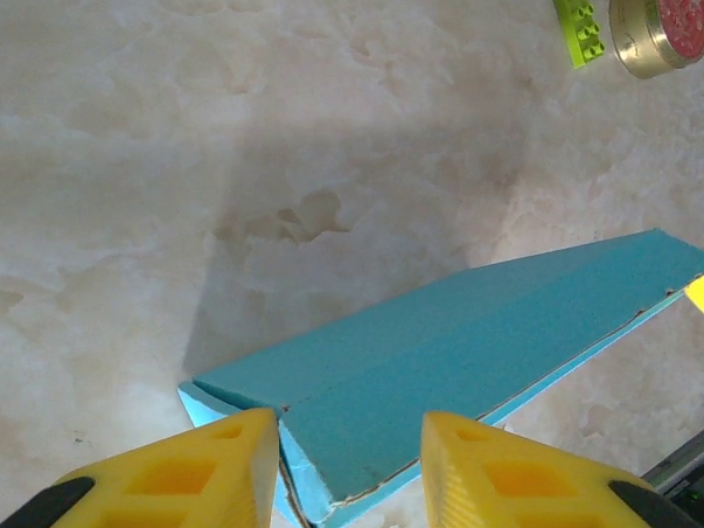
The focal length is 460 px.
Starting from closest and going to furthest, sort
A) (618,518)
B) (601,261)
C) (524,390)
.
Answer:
(618,518), (524,390), (601,261)

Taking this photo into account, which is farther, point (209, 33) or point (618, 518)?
point (209, 33)

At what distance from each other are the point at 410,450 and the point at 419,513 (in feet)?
0.677

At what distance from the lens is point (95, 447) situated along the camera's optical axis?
200 millimetres

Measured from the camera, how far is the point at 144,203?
214 millimetres

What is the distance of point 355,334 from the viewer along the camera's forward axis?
20.9cm

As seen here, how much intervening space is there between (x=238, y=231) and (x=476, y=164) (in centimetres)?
18.1

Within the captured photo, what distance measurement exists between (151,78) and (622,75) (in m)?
0.420

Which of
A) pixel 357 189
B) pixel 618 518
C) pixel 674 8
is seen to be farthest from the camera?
pixel 674 8

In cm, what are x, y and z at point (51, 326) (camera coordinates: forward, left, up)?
(19.4, 12.9, -2.7)

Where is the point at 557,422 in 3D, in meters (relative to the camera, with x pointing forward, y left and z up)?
(0.362, -0.162, -0.125)

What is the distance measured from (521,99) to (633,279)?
21.6 centimetres

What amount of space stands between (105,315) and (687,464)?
54.6cm

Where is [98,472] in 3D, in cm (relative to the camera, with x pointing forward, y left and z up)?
(6.5, 3.7, -3.0)

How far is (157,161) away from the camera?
21.8 cm

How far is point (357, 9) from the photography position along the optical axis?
0.918 ft

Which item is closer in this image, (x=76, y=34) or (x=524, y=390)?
(x=524, y=390)

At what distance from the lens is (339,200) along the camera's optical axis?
0.882 feet

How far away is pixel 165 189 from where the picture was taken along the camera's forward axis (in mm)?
220

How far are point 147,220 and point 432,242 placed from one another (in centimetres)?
17.4

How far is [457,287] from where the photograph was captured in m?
0.252

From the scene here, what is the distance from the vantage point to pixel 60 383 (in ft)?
0.638

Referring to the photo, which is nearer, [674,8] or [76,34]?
[76,34]
